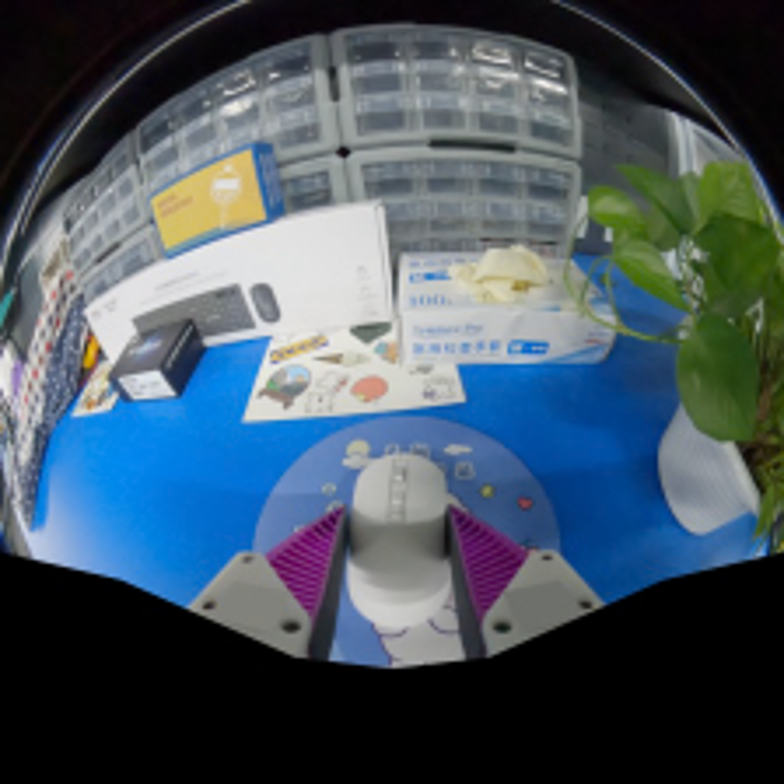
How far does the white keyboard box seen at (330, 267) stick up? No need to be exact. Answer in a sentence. It stands 5 inches high.
